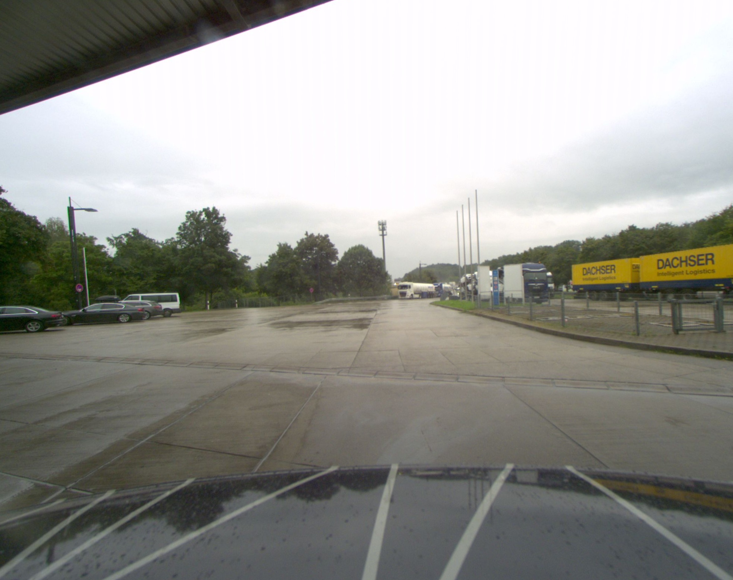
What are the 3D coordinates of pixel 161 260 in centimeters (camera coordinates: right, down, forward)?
(-2493, -355, 4430)

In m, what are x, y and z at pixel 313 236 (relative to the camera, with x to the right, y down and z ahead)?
(-9.38, -9.73, 62.87)

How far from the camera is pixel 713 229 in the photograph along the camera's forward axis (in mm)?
36291

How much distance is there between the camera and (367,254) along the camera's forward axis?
65.4 meters

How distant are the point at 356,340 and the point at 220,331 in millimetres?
8464

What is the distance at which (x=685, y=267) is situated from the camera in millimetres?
23411

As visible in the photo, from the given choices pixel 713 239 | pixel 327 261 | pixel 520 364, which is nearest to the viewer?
pixel 520 364

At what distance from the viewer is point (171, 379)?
7.37 metres

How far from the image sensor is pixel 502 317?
1594cm

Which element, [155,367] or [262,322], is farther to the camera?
[262,322]

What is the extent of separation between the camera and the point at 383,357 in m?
8.54

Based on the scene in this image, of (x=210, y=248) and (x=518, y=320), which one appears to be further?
(x=210, y=248)

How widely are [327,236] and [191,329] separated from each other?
47078 millimetres

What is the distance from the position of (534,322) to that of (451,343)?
16.4 feet

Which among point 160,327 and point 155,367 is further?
point 160,327

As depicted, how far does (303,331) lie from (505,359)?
9.76 m

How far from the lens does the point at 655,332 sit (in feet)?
30.4

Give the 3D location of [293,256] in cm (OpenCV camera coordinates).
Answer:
(-1150, -533, 5632)

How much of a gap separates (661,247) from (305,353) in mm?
55092

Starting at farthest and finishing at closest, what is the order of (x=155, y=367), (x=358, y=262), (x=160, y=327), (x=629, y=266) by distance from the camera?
(x=358, y=262)
(x=629, y=266)
(x=160, y=327)
(x=155, y=367)

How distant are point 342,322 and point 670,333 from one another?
13.9 meters

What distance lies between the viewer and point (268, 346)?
11003 millimetres

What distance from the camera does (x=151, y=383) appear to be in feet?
23.6
